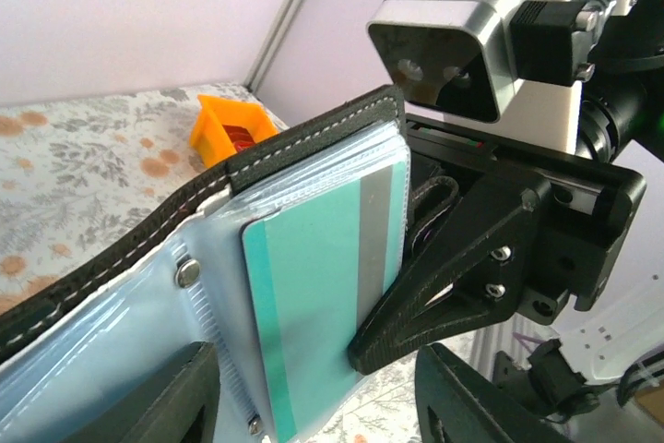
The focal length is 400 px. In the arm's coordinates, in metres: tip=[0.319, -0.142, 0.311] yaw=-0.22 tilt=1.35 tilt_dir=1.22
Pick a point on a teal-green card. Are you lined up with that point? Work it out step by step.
Teal-green card: at (324, 246)
Spot straight below the gripper: (256, 424)
Error right in the image ~ -0.006 m (measured in the arm's xy plane; from this camera angle, the point appears right of the landing spot)
Error up in the image ~ 0.025 m
Image right, in the arm's axes = (cos(yaw), sin(yaw)) = (cos(-0.22), sin(-0.22)) = (0.976, -0.218)
Image up, in the arm's axes = (-sin(yaw), cos(yaw)) = (0.218, 0.976)
Move = error right * image right + error up * image up = -0.006 * (0.976, -0.218) + 0.025 * (0.218, 0.976) = (0.000, 0.026) m
New position = tip + move = (0.319, -0.142) + (0.000, 0.026) = (0.319, -0.116) m
Length of the move = sqrt(0.000**2 + 0.026**2) = 0.026 m
Lined up (within 0.02 m)? 0.026 >= 0.02, so no
